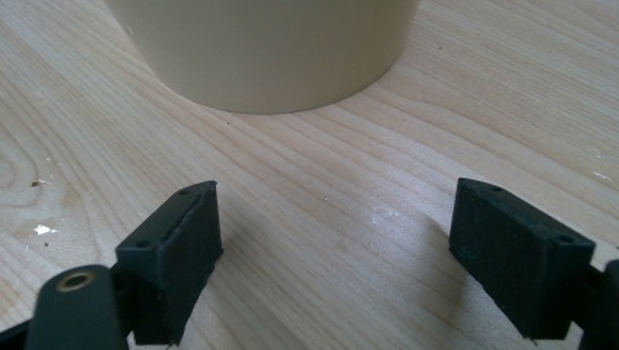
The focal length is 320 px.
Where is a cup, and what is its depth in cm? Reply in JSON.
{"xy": [254, 56], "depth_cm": 10.4}
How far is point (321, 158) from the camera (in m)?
0.121
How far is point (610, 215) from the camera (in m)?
0.109
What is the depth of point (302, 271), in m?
0.100
